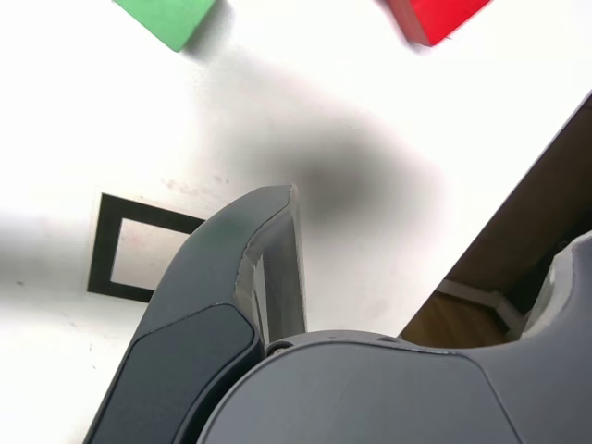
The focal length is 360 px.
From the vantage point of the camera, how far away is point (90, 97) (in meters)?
0.238

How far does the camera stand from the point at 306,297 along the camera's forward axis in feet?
1.177

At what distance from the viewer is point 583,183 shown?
1370 millimetres

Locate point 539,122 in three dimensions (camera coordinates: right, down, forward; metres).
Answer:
(0.199, -0.081, 0.288)

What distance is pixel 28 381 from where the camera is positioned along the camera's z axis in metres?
0.378

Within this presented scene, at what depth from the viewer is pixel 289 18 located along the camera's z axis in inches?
8.98

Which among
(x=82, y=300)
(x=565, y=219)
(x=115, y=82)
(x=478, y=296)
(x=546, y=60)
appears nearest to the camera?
(x=115, y=82)

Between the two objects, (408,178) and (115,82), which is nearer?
(115,82)

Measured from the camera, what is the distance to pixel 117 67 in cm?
23.0

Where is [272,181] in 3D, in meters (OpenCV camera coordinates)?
(-0.017, -0.032, 0.288)

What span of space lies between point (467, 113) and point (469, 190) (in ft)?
0.232

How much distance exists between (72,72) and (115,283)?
17.9 cm

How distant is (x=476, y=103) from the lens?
27.4cm

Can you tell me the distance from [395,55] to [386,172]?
0.089 meters

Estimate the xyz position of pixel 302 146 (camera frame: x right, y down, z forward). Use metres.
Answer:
(0.007, -0.058, 0.276)

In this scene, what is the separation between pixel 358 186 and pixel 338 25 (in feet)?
0.398

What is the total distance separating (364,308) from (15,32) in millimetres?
356

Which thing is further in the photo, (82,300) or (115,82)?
(82,300)

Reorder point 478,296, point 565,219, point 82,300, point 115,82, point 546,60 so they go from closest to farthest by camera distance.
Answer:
point 115,82
point 546,60
point 82,300
point 565,219
point 478,296

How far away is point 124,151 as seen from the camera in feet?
0.854

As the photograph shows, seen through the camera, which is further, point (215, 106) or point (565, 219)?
point (565, 219)

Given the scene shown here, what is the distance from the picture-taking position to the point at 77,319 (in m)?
0.340

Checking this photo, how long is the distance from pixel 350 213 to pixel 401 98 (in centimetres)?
10.1
